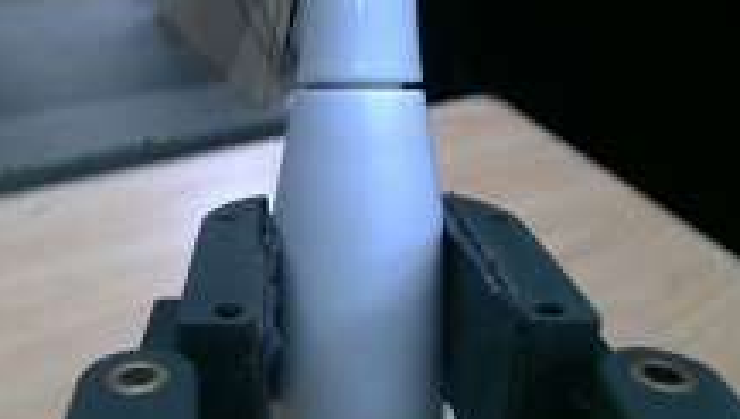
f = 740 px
1. Depth to the spot at pixel [114, 63], please. (Unit: inches) Answer in a sentence.
It's roughly 72.0 inches from the lens.
2. How far is the spot at pixel [110, 345] from me, looking through this camera? (Unit: inches) Tell me briefly.
About 14.5 inches.
3. What's the camera-distance offset of the spot at pixel [281, 110] beyond the spot at pixel [380, 15]? (Unit: inches) Answer in a sentence.
The spot at pixel [281, 110] is farther by 66.7 inches.
